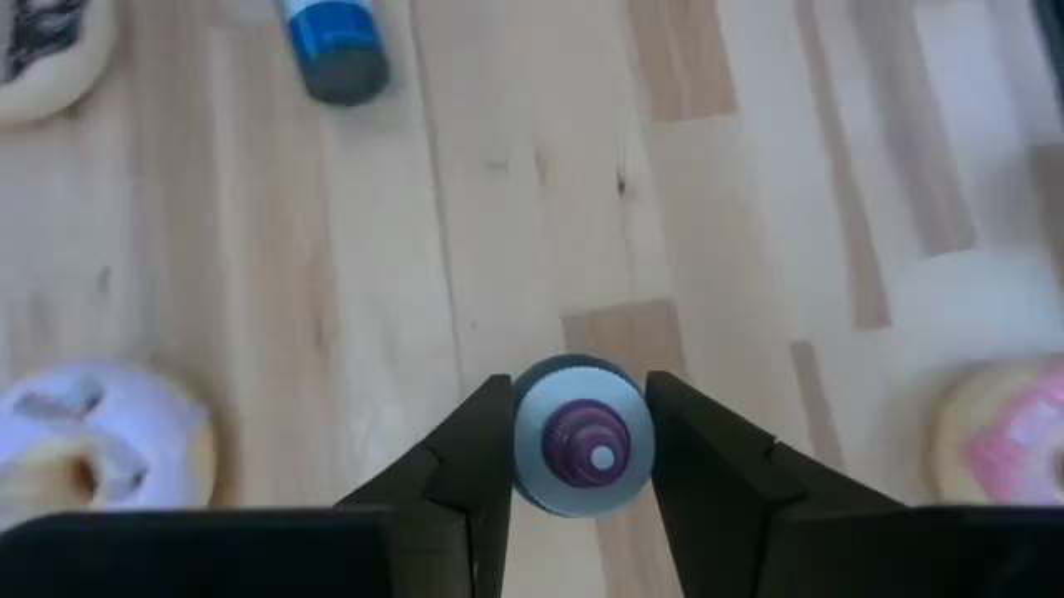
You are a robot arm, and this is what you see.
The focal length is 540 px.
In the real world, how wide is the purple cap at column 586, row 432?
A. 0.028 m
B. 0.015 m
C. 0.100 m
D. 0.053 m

B

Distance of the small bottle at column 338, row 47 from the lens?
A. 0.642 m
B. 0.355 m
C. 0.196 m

C

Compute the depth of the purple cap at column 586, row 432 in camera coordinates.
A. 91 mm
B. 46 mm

A

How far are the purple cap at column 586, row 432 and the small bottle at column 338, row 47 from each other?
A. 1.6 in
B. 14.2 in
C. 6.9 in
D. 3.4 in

C

